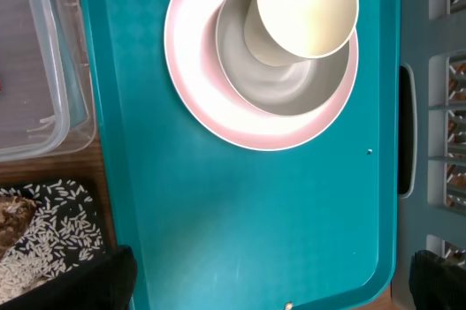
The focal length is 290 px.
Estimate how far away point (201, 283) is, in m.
0.295
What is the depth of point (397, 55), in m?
0.313
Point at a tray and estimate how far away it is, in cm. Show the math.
Position in the image: (256, 229)
Opposite edges: (104, 158), (396, 158)
Span in pixels = 396 − 104 = 292 px
Actual span ≈ 30.1 cm
Depth = focal length × actual span / span in pixels = 290 × 30.1 / 292 = 29.9 cm
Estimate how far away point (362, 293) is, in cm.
35.8
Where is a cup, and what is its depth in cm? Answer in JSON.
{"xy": [297, 30], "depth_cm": 19.5}
